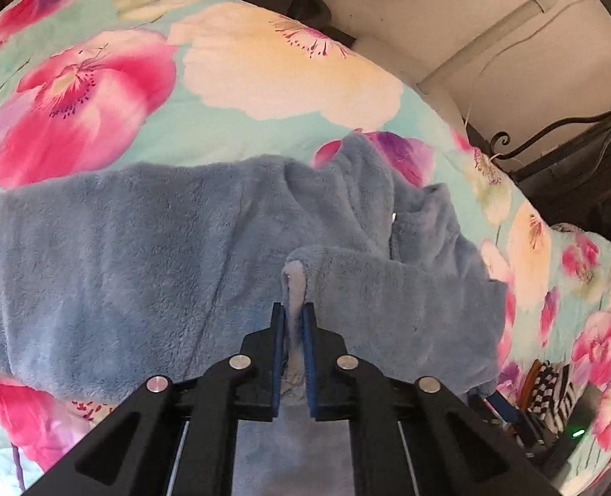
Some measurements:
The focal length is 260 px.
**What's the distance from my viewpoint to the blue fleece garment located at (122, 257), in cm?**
11.8 cm from the camera.

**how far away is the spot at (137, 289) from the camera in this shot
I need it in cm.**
Looks like 11.9 cm.

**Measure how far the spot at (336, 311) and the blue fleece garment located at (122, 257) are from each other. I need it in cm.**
About 12.2 cm.

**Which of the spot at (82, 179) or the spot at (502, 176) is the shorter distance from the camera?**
The spot at (82, 179) is closer.

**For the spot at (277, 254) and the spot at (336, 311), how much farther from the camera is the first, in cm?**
Something like 2.3 cm.

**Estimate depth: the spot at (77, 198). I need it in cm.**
About 10.9 cm.

